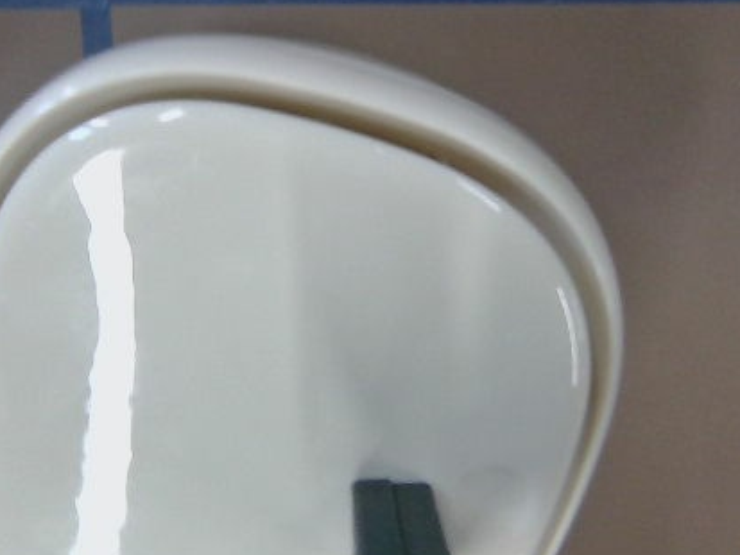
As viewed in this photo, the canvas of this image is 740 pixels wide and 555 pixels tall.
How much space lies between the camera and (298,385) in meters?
0.166

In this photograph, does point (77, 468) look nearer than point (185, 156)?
No

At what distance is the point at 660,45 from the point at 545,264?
139 mm

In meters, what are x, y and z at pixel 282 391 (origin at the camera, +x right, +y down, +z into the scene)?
(-0.018, 0.023, 0.166)

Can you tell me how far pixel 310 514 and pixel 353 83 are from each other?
0.088 m

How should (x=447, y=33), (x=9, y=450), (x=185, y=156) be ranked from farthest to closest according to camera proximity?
(x=447, y=33) → (x=9, y=450) → (x=185, y=156)

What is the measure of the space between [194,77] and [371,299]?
0.054 m

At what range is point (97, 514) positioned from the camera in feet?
0.575

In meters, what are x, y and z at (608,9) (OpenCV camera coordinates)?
(0.075, -0.084, 0.259)

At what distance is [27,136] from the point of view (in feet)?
0.509

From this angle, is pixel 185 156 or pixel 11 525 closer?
pixel 185 156

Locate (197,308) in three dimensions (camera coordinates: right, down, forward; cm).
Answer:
(-3.4, 0.6, 16.1)

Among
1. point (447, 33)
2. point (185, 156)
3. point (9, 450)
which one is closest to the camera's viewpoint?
point (185, 156)

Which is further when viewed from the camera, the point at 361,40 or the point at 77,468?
the point at 361,40

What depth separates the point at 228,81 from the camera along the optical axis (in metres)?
0.152

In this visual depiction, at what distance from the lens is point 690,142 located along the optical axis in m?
0.273

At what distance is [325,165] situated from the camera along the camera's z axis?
15.2 cm

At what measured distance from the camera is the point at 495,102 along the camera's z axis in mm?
268

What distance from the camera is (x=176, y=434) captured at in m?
0.170

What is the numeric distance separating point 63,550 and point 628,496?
8.44 inches

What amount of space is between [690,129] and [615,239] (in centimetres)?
4.3

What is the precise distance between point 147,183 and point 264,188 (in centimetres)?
2.2

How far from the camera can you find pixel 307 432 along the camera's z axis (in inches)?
6.63
